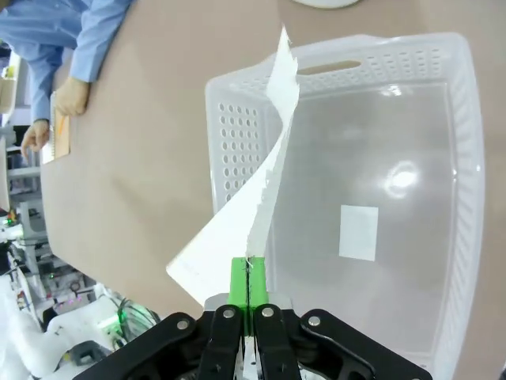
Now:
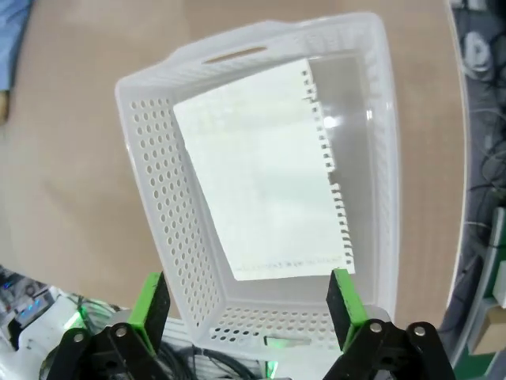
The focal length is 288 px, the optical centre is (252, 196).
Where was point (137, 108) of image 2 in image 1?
[224, 110]
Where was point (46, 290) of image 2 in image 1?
[91, 290]
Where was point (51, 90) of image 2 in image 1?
[138, 90]
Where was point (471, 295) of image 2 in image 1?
out of view
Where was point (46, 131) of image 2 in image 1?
[126, 128]
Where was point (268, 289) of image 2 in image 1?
hidden
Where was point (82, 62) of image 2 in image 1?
[173, 66]
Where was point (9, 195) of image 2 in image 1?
[75, 185]
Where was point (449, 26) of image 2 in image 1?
out of view
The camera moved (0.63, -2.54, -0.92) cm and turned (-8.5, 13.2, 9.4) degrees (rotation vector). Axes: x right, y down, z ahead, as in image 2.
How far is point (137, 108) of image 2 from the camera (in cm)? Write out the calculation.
Match in image 1: (224, 110)
Lens distortion: too large to triangulate
Estimated depth ≈ 23.5 cm
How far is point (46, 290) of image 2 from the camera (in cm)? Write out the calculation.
Match in image 1: (91, 290)
Lens distortion: too large to triangulate
Estimated depth ≈ 207.2 cm
